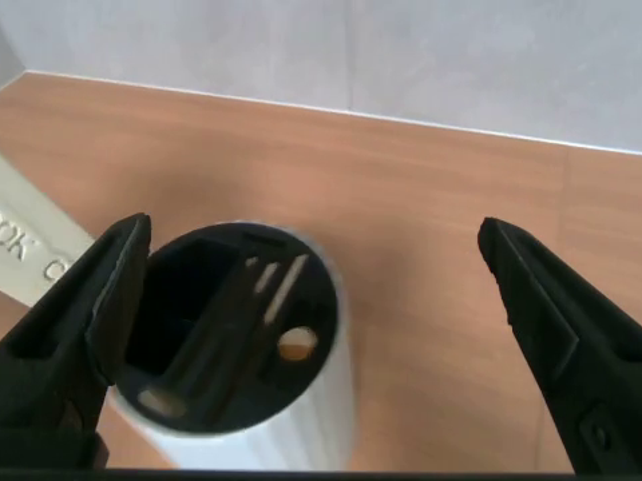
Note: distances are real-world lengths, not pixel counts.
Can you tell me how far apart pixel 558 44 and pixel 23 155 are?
895mm

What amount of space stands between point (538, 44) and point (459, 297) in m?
0.328

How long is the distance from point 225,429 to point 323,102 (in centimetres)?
60.9

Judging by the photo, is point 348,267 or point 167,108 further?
point 167,108

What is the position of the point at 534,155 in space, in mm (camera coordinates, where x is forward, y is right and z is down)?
(626, 294, -118)

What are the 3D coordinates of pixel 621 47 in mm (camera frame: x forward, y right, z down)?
(525, 344, -223)

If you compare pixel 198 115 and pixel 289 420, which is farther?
pixel 198 115

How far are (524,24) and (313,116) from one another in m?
0.330

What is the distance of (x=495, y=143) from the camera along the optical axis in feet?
2.132

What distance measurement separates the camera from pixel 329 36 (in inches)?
25.29

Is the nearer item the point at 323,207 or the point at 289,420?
the point at 289,420

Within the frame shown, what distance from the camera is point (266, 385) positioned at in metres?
0.233

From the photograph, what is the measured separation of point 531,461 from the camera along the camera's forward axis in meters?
0.384

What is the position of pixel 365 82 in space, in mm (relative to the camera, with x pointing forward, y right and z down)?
(676, 68, -244)

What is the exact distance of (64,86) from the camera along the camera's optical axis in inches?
36.40

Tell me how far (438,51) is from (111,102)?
0.645 metres

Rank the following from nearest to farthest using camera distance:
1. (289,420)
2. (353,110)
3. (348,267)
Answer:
(289,420) < (348,267) < (353,110)

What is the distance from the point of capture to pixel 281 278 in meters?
0.274

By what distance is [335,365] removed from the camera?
0.245 m

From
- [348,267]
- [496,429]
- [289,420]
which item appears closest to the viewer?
[289,420]

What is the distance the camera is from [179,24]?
721 millimetres

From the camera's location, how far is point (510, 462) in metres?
0.380

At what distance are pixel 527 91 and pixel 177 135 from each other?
0.568 m
